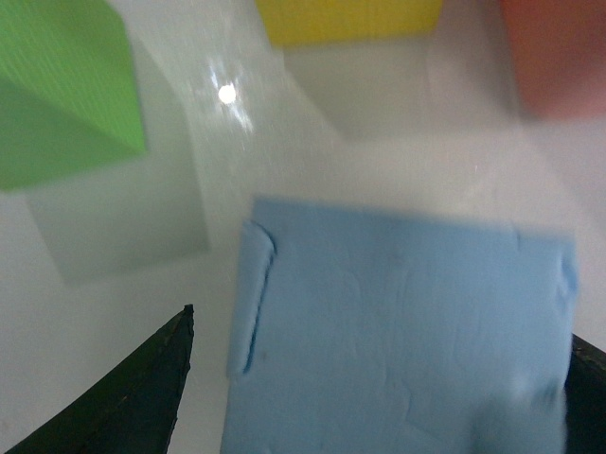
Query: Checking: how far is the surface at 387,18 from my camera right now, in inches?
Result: 5.1 inches
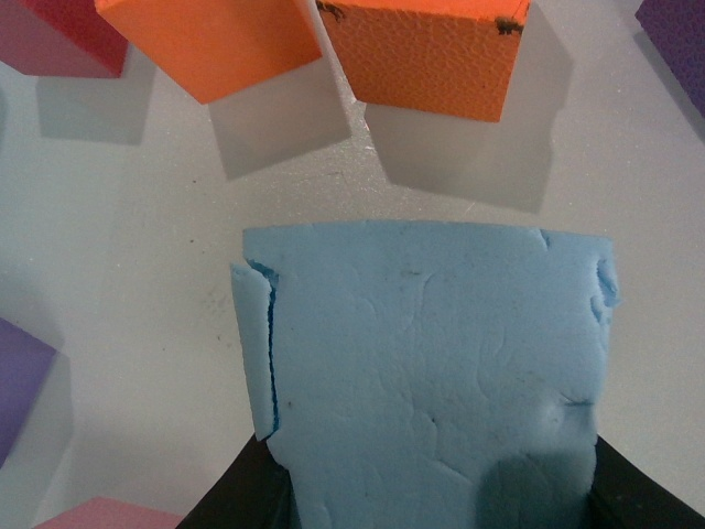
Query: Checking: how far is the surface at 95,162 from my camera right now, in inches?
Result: 8.1 inches
